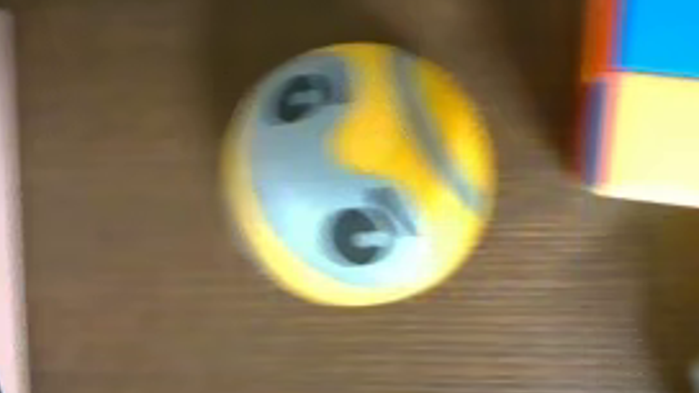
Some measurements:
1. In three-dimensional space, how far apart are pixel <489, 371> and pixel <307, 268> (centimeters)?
They're about 7.4 centimeters apart.
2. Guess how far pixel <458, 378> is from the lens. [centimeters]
It's about 22.1 centimeters away.
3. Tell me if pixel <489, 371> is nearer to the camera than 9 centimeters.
no
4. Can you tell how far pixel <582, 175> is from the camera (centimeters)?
21.2 centimeters or so.
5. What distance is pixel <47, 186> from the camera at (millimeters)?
234 millimeters or so.
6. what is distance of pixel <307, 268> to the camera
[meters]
Close to 0.169 meters.
